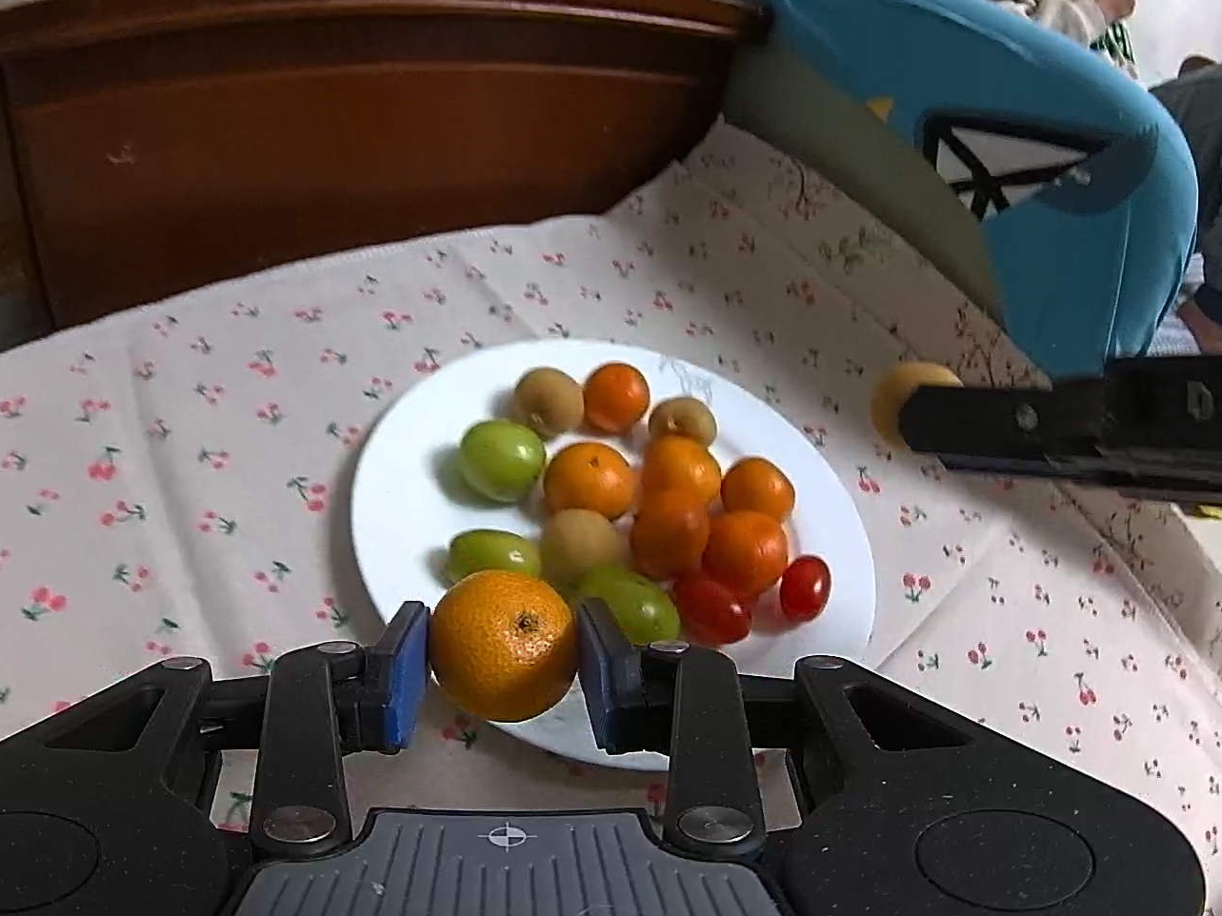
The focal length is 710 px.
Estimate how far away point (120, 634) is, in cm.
20.8
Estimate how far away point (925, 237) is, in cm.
32.8
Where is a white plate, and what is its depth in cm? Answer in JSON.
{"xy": [413, 455], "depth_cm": 27.1}
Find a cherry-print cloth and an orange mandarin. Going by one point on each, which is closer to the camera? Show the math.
Cherry-print cloth: pixel (32, 512), depth ≈ 23.4 cm
Orange mandarin: pixel (506, 646), depth ≈ 13.7 cm
Depths: 13.7 < 23.4
Closer to the camera: orange mandarin
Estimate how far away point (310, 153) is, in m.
0.365
